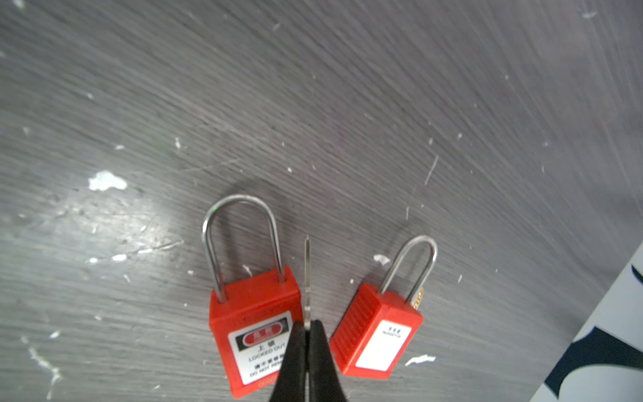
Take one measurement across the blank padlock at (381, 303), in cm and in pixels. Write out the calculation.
Actual span ≈ 4.3 cm
Edges: (359, 289), (419, 326)
Span in the image = √((419 − 359)² + (326 − 289)²) = 70 px
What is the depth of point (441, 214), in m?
0.14
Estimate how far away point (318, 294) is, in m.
0.13
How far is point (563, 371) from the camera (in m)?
0.34
